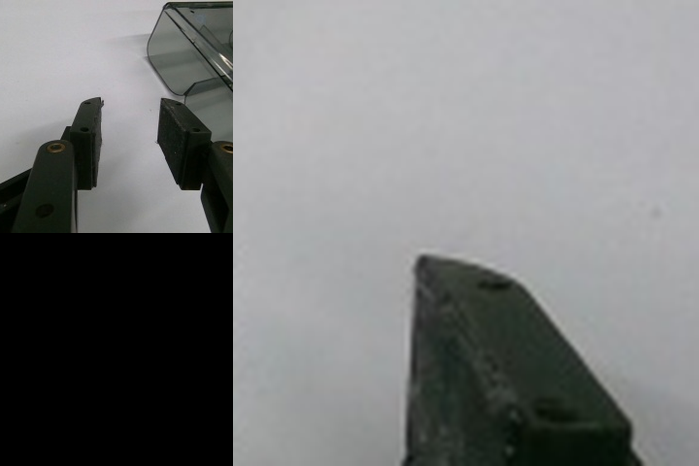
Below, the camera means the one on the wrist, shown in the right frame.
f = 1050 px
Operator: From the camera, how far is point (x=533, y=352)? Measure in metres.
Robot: 0.085 m
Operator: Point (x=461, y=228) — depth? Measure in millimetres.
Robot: 153 mm
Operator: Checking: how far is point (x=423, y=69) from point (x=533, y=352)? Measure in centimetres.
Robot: 9.3 cm
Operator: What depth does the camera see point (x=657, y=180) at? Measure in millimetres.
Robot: 158 mm
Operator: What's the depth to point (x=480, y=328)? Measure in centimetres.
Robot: 8.8 cm
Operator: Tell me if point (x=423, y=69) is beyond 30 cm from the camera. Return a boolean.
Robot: False
